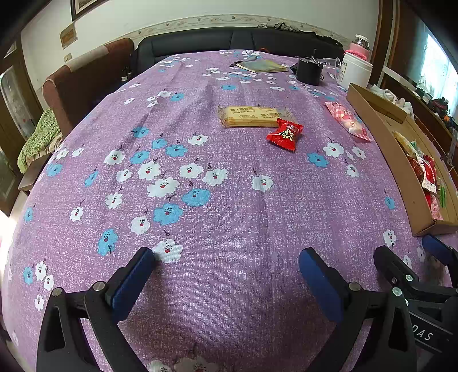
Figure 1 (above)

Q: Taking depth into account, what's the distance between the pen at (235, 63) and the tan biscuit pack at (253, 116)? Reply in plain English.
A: Best guess: 11.5 in.
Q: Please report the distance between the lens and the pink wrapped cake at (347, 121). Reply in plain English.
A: 7.4 in or so.
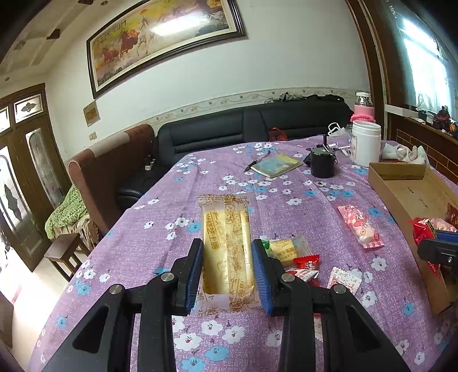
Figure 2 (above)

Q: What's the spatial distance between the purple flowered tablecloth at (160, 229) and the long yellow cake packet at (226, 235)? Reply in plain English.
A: Around 8.1 in, point to point.
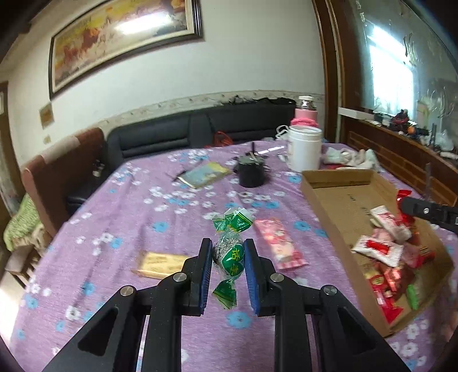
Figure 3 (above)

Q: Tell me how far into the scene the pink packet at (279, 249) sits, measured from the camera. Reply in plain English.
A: Maybe 8.0 in.
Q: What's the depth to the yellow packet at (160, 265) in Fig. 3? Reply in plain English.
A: 8.0 in, roughly.
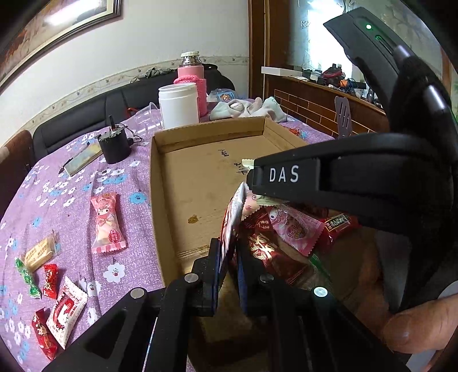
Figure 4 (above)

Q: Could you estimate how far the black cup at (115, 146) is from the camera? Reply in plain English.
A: About 10.5 in.
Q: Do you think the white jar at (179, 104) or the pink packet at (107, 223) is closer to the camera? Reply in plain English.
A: Should be the pink packet.
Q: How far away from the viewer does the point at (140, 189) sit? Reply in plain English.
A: I'd estimate 8.4 in.
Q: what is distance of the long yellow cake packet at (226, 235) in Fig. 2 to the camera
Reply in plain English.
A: 4.8 in from the camera.
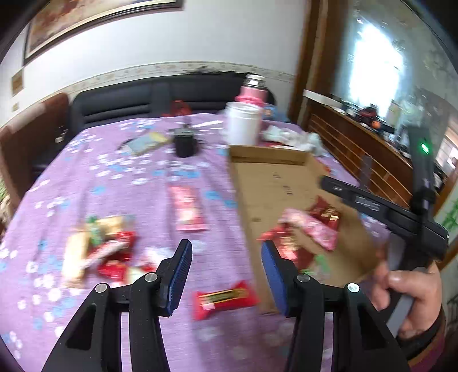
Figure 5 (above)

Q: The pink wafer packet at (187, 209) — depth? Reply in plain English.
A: Around 9.9 in.
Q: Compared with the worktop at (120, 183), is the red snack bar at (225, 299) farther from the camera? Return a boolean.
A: False
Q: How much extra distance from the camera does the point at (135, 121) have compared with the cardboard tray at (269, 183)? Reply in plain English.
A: Approximately 7.9 in.
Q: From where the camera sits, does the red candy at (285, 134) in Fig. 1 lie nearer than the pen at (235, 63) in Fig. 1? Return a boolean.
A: True
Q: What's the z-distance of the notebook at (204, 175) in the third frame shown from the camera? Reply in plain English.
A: It's roughly 16.6 in from the lens.
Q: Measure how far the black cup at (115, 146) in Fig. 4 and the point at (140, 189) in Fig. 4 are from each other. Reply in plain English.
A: Roughly 5.4 in.
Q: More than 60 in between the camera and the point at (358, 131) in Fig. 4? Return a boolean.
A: False
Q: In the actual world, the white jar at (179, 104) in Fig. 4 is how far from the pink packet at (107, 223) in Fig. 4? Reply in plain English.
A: Somewhere around 10.2 in.
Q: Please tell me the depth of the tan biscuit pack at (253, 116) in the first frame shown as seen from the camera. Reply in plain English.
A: Looks like 7.4 in.
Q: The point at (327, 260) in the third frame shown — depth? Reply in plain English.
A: About 7.5 in from the camera.
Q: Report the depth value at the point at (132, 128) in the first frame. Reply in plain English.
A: About 7.7 in from the camera.
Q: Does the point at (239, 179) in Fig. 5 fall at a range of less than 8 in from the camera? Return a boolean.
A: False
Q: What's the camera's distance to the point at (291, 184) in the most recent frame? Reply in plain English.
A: Maybe 13.3 in.
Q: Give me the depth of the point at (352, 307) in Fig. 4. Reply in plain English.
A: It's roughly 3.9 in from the lens.
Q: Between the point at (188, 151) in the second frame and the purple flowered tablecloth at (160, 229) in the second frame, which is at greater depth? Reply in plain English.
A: It would be the point at (188, 151) in the second frame.
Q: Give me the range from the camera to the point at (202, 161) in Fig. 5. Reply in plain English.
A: It's 14.6 in away.
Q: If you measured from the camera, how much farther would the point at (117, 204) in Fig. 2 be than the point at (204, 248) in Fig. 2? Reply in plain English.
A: The point at (117, 204) in Fig. 2 is 41.8 in farther back.
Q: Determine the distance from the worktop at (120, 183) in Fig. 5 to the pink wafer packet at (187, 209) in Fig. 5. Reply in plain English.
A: Approximately 6.4 in.
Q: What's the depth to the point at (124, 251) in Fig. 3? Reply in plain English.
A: It's roughly 9.0 in from the lens.
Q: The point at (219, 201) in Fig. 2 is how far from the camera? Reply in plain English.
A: Close to 5.5 in.
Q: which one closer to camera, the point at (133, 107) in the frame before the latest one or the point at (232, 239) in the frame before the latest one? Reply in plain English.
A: The point at (232, 239) in the frame before the latest one is closer to the camera.
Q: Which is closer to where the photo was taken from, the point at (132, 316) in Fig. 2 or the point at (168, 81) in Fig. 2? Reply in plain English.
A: The nearer one is the point at (132, 316) in Fig. 2.
